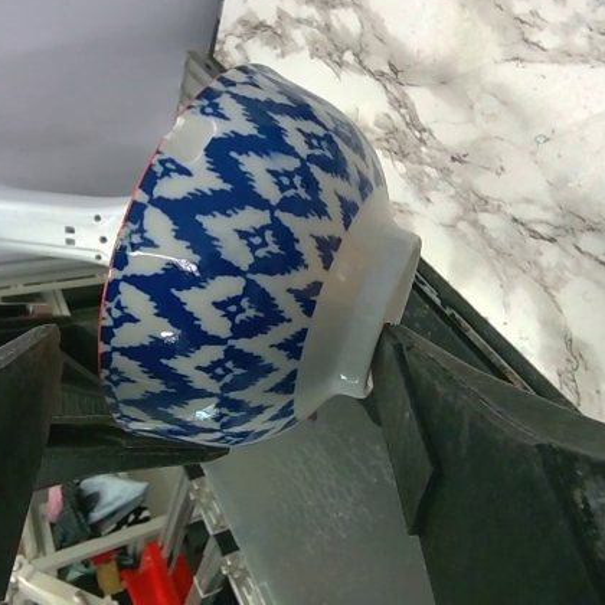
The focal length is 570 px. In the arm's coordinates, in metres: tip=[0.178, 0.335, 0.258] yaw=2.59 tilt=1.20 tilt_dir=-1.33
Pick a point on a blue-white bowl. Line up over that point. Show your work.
Blue-white bowl: at (262, 265)
Spot straight below the gripper: (218, 337)
Offset right in the image: about 0.026 m
Offset up in the image: about 0.023 m
Image right, in the arm's axes = (cos(yaw), sin(yaw)) = (cos(2.59), sin(2.59)) = (-0.852, 0.524)
Image up, in the arm's axes = (-sin(yaw), cos(yaw)) = (-0.524, -0.852)
Move = offset right * image right + offset up * image up = 0.026 * (-0.852, 0.524) + 0.023 * (-0.524, -0.852) = (-0.034, -0.006) m
Goal = tip + move = (0.178, 0.335) + (-0.034, -0.006) = (0.144, 0.329) m
Length of the move = sqrt((-0.034)^2 + (-0.006)^2) = 0.035 m
Lined up to begin with (within 0.02 m)? 0.035 >= 0.02, so no
